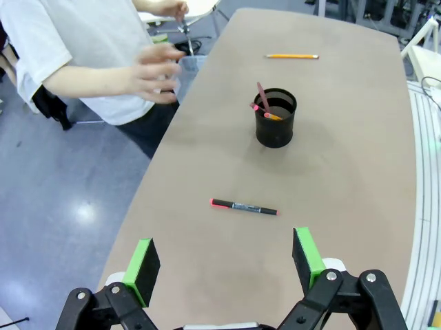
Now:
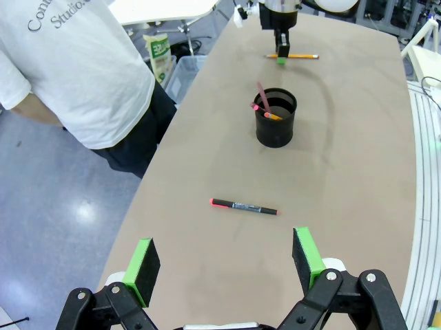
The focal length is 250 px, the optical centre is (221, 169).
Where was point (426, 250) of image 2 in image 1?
[426, 250]
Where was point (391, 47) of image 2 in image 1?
[391, 47]
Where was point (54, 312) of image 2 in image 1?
[54, 312]
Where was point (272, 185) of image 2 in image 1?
[272, 186]
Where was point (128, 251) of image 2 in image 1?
[128, 252]
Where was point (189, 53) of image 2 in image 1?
[189, 54]
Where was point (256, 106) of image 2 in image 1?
[256, 107]
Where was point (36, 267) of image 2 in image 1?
[36, 267]
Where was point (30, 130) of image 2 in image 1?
[30, 131]
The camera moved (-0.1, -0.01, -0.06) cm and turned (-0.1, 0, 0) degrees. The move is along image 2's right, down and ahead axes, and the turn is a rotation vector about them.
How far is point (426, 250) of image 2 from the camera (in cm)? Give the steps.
In image 1: (426, 250)
Lens distortion: too large to triangulate
Depth by eye ≈ 47.5 cm
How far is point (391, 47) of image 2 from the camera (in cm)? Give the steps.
In image 1: (391, 47)
Lens distortion: too large to triangulate
Depth by eye ≈ 61.8 cm
